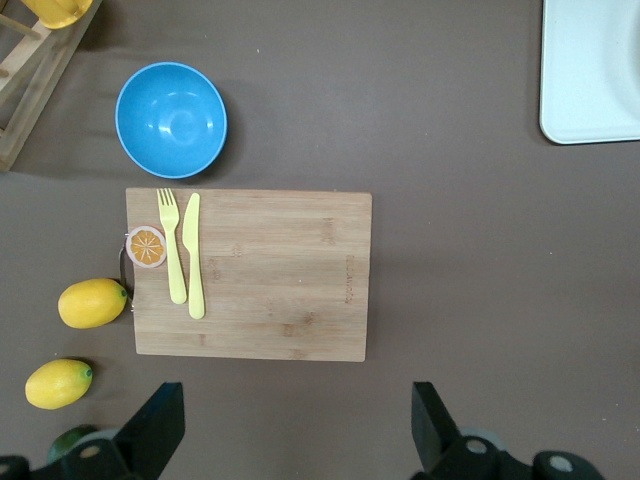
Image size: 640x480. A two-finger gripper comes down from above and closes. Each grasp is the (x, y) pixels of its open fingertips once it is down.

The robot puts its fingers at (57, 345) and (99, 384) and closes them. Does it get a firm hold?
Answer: No

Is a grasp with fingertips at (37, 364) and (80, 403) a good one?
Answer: Yes

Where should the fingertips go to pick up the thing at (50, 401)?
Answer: [[42, 356], [84, 402]]

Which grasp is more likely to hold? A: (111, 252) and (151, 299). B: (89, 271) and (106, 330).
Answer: B

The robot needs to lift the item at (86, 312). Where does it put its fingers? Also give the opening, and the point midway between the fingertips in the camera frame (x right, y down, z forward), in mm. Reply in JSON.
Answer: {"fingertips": [[80, 273], [113, 327]], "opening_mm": 86, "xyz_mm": [-310, 78, 528]}

